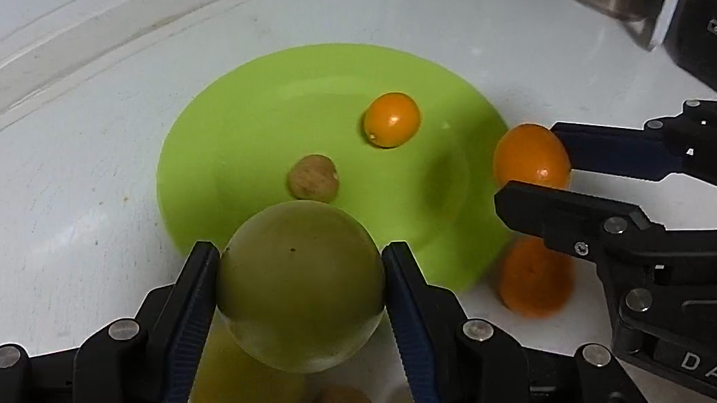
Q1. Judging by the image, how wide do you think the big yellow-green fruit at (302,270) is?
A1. 1.7 inches.

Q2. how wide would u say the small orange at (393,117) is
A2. 1.5 inches.

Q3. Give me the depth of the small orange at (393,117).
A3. 9.7 inches.

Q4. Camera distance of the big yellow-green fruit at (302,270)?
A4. 3.7 inches.

